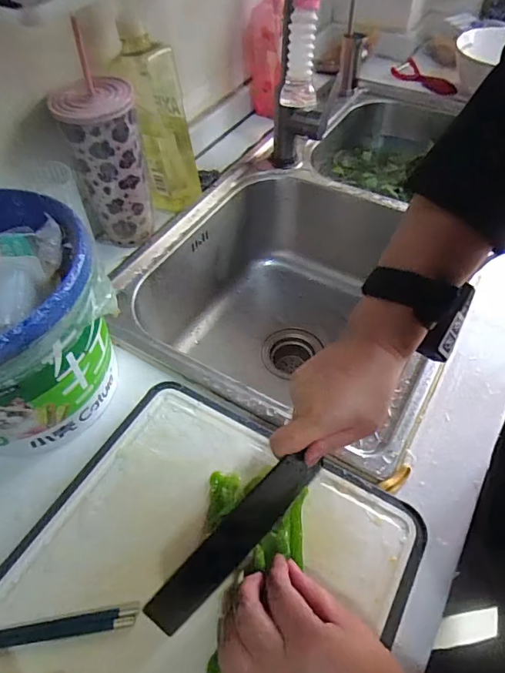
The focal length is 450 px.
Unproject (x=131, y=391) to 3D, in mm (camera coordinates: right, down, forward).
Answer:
(-136, 62, 503)

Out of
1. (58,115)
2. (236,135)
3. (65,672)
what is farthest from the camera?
(236,135)

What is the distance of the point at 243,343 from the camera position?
0.789 metres

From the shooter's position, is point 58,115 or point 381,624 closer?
point 381,624

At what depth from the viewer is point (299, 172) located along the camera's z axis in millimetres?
787

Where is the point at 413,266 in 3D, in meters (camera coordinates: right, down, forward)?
(0.124, -0.054, 0.346)

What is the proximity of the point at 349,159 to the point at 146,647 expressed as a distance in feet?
2.943

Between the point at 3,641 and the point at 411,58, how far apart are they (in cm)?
121.7

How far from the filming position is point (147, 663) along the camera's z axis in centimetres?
33.0

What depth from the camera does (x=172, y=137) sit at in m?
0.641

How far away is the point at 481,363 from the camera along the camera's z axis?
1.694ft

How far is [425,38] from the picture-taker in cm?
102.1

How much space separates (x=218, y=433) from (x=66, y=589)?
0.178m

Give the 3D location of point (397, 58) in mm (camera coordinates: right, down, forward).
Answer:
(328, -628, 1017)

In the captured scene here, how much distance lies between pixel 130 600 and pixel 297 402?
20.4 centimetres

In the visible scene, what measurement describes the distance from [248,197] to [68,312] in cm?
49.4

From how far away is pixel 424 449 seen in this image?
1.488ft

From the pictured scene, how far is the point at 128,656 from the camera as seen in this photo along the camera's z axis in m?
0.332

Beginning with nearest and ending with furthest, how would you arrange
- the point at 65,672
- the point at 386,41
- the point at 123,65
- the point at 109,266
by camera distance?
1. the point at 65,672
2. the point at 123,65
3. the point at 109,266
4. the point at 386,41

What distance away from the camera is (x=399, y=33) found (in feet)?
3.308

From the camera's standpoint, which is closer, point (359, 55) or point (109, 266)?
point (109, 266)

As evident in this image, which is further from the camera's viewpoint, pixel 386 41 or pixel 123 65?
pixel 386 41

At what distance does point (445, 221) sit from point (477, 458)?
251mm
